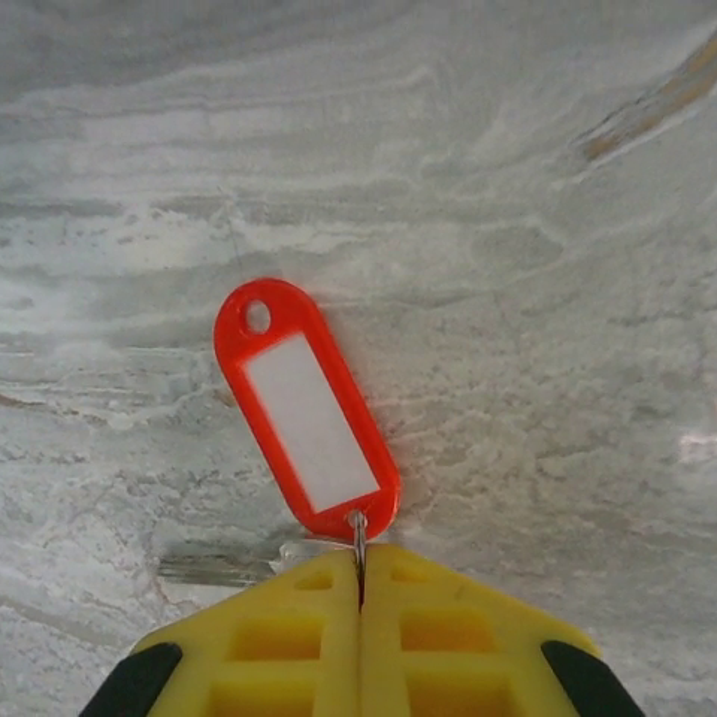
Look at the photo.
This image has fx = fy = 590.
Determine the vector, in centimetres, from the camera's origin to the red-and-white key, with components along x right, y down, z forward. (-0.8, 0.9, 10.1)
How would the fingertips need to move, in centimetres along the camera axes x right, y down, z forward, to reach the flat silvery blade? Give x, y, z. (-3.0, 0.8, 2.8)
